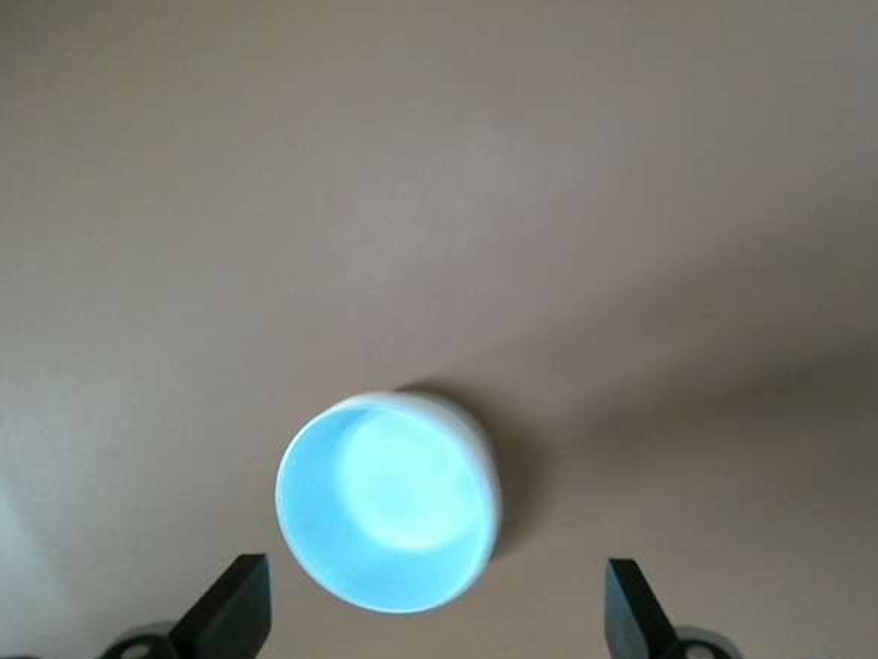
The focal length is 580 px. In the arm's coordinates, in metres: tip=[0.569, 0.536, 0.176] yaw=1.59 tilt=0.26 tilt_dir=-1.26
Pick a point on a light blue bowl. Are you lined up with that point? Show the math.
Light blue bowl: at (389, 488)
Where the gripper would land: (534, 406)
Offset right in the picture ≈ -0.082 m
Offset up in the picture ≈ -0.048 m
Picture right, in the arm's axes = (cos(yaw), sin(yaw)) = (cos(1.59), sin(1.59)) = (-0.019, 1.000)
Picture up, in the arm's axes = (-sin(yaw), cos(yaw)) = (-1.000, -0.019)
Move = offset right × picture right + offset up × picture up = -0.082 × (-0.019, 1.000) + (-0.048) × (-1.000, -0.019) = (0.050, -0.081) m
New position = tip + move = (0.569, 0.536) + (0.050, -0.081) = (0.619, 0.455) m
Distance to move = √(0.050² + (-0.081)²) = 0.095 m
Lined up (within 0.02 m)? 0.095 ≥ 0.02, so no
